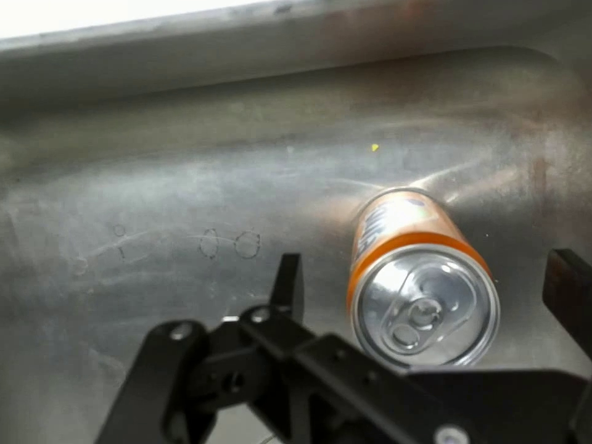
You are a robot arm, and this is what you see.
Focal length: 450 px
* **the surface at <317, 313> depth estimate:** 27 cm
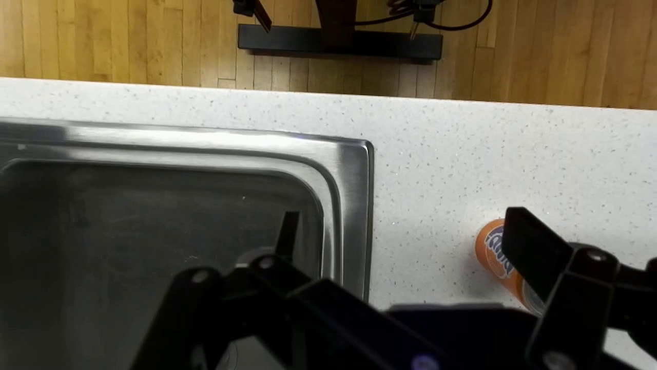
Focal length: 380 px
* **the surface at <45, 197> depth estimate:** 46 cm
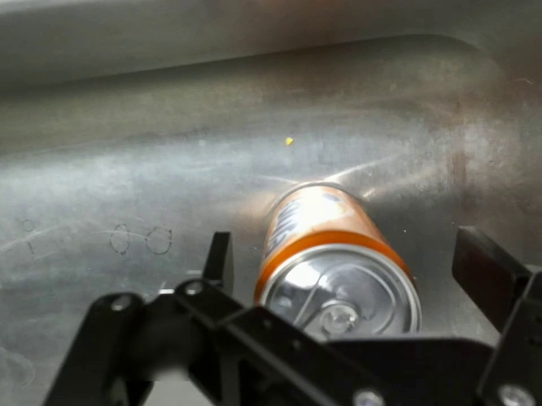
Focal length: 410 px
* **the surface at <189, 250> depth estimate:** 23 cm
